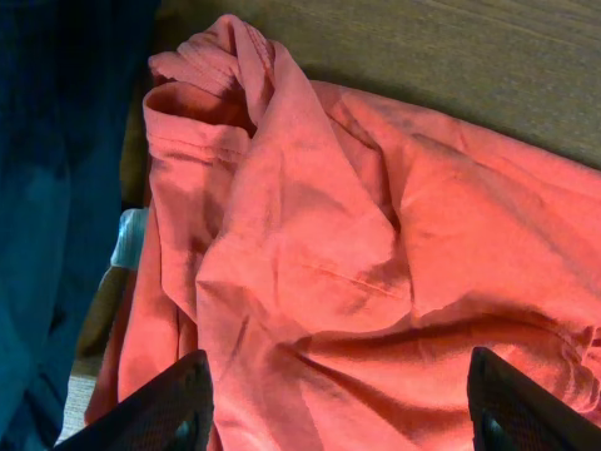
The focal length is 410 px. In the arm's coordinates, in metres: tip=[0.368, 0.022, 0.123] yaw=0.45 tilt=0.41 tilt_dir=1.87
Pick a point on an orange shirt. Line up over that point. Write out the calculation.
Orange shirt: pixel (354, 252)
Spot straight below the gripper: (325, 280)
Offset right in the picture ≈ 0.014 m
Offset up in the picture ≈ 0.015 m
Picture right, in the arm's axes = (cos(yaw), sin(yaw)) = (cos(0.45), sin(0.45)) = (0.900, 0.435)
Picture up, in the arm's axes = (-sin(yaw), cos(yaw)) = (-0.435, 0.900)
Move = offset right × picture right + offset up × picture up = 0.014 × (0.900, 0.435) + 0.015 × (-0.435, 0.900) = (0.006, 0.020) m
Goal = tip + move = (0.368, 0.022) + (0.006, 0.020) = (0.374, 0.042) m
Distance to move = √(0.006² + 0.020²) = 0.021 m
Lined up before moving (within 0.02 m)? 0.021 ≥ 0.02, so no
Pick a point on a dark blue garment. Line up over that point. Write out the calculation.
Dark blue garment: pixel (16, 188)
Spot straight below the gripper: (325, 280)
Offset right in the picture ≈ -0.120 m
Offset up in the picture ≈ 0.045 m
Picture right, in the arm's axes = (cos(yaw), sin(yaw)) = (cos(0.45), sin(0.45)) = (0.900, 0.435)
Picture up, in the arm's axes = (-sin(yaw), cos(yaw)) = (-0.435, 0.900)
Move = offset right × picture right + offset up × picture up = -0.120 × (0.900, 0.435) + 0.045 × (-0.435, 0.900) = (-0.128, -0.012) m
Goal = tip + move = (0.368, 0.022) + (-0.128, -0.012) = (0.240, 0.010) m
Distance to move = √((-0.128)² + (-0.012)²) = 0.129 m
Lined up before moving (within 0.02 m)? 0.129 ≥ 0.02, so no
